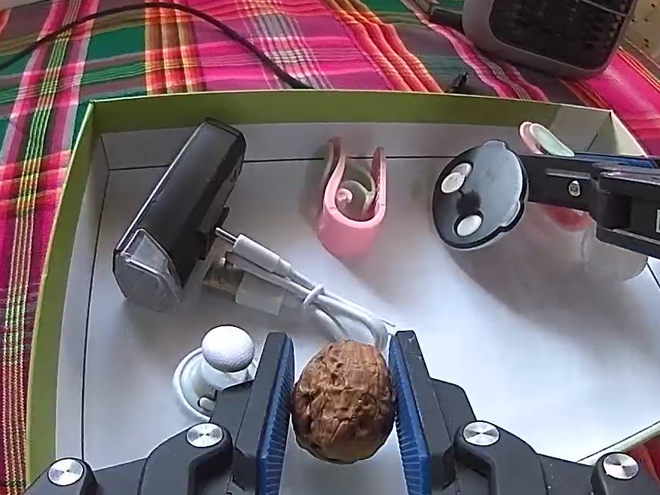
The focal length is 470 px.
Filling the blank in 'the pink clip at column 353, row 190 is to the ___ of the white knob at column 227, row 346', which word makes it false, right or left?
left
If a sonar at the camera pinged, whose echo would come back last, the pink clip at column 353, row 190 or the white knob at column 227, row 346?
the pink clip
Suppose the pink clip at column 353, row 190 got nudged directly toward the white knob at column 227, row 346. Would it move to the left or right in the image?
left
